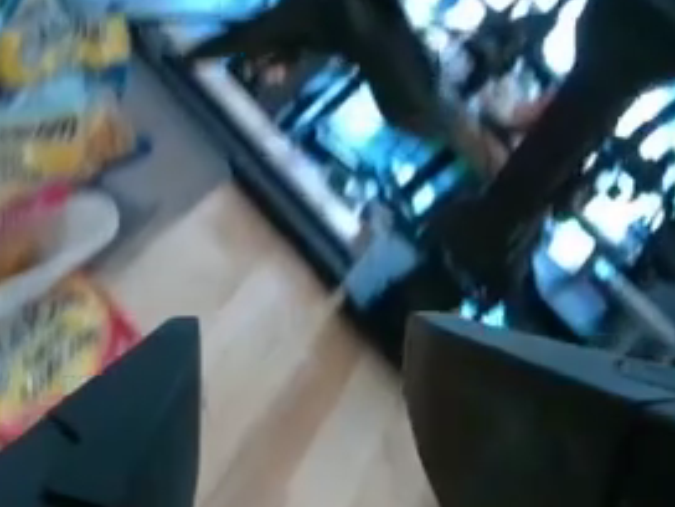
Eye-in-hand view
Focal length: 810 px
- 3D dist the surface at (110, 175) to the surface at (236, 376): 16cm.
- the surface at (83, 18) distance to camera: 50cm.
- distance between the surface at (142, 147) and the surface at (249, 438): 21cm.
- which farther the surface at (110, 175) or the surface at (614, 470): The surface at (110, 175).
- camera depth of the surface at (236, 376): 55cm.
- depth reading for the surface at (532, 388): 8cm.
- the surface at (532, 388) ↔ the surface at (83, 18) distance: 49cm.
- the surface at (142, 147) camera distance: 55cm.
